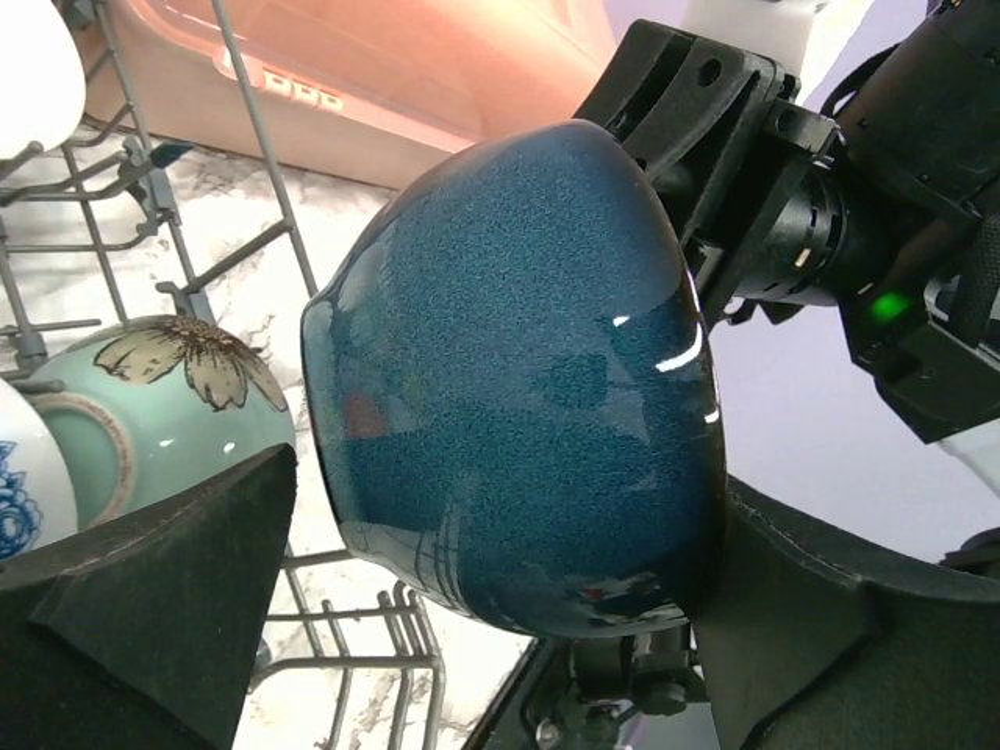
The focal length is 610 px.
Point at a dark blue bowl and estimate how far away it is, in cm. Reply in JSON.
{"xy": [508, 360], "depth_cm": 9.8}
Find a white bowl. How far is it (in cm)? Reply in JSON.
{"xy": [36, 488], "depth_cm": 19.0}
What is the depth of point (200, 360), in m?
0.244
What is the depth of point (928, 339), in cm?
23.6
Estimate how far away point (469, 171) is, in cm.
11.6
